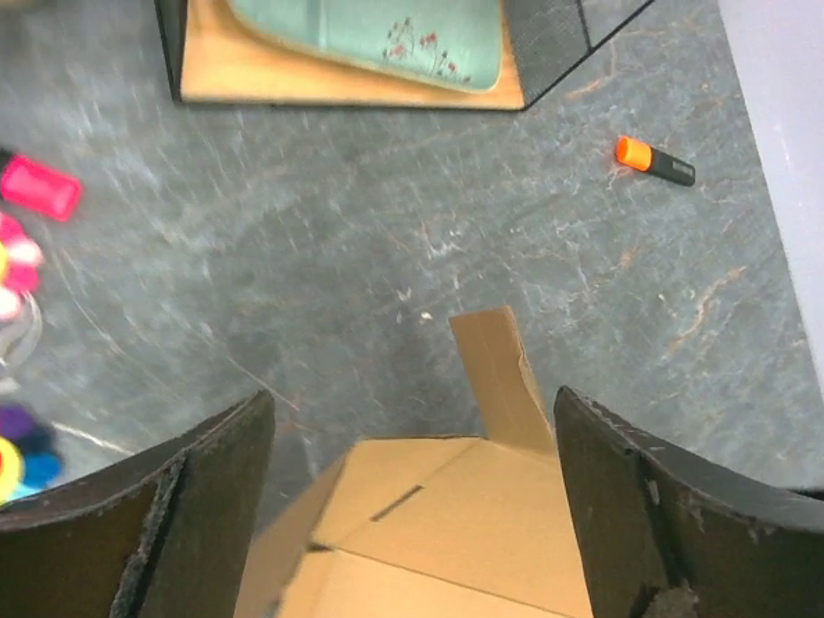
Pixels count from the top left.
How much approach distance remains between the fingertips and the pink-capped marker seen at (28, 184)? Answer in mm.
about 182 millimeters
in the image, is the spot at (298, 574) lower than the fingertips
yes
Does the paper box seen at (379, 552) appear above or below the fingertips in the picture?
below
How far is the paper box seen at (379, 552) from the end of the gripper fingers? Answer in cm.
about 25.6 centimeters
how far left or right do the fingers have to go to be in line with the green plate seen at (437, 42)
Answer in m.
0.017 meters right
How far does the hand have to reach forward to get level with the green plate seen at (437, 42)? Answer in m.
about 0.378 meters
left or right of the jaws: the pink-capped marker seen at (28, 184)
left
